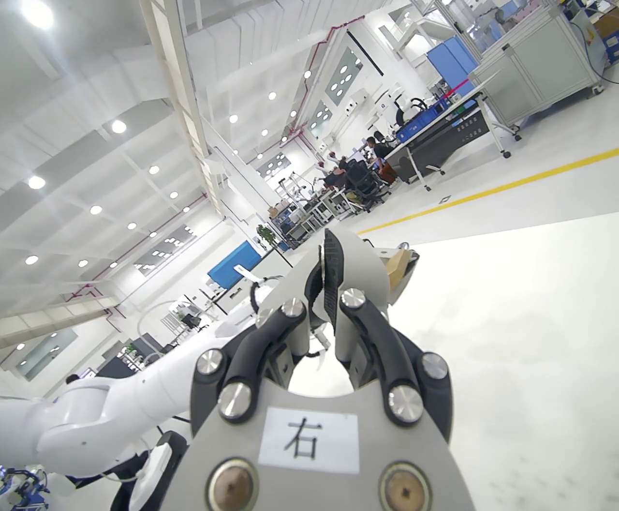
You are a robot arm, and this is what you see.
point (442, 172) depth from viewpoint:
3289 millimeters
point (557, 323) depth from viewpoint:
232 millimeters
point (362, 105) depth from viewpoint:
5408 millimeters
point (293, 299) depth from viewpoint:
90 millimeters
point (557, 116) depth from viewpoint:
2018 millimeters
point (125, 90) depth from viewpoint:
2763 millimeters
